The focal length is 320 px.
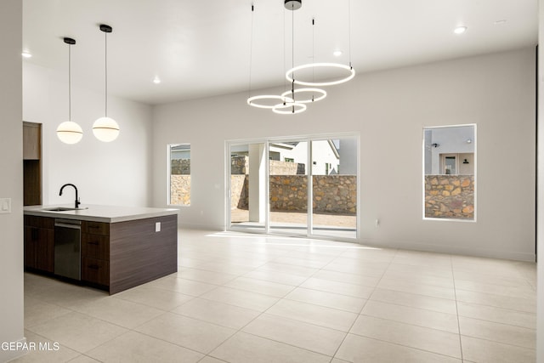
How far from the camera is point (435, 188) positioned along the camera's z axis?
580cm

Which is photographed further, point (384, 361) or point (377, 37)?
point (377, 37)

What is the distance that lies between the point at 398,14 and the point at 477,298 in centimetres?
345

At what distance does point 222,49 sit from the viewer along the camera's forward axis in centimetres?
513

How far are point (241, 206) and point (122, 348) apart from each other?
5492 mm

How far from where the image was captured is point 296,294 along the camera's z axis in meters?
3.58

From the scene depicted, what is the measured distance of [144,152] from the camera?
870 cm

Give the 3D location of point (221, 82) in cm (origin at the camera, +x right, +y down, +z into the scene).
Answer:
(-107, -211, 684)

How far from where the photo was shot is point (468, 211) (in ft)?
18.2

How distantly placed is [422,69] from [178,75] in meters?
4.58

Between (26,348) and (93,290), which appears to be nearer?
(26,348)

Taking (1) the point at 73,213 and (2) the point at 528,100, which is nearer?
(1) the point at 73,213

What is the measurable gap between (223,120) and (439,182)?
4928 mm

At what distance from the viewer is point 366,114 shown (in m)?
6.24

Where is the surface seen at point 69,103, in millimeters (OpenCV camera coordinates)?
(-4290, -1655, 6809)

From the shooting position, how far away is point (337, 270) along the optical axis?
450 centimetres

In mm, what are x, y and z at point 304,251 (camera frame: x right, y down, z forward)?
(582, 1239, 5719)

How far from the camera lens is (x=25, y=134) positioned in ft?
18.3

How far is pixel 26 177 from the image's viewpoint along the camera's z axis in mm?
5988

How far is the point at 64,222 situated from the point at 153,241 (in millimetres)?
1069

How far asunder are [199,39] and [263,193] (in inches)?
150

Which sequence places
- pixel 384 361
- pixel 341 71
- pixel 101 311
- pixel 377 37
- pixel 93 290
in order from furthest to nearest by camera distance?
pixel 341 71, pixel 377 37, pixel 93 290, pixel 101 311, pixel 384 361

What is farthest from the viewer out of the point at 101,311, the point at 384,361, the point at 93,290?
the point at 93,290
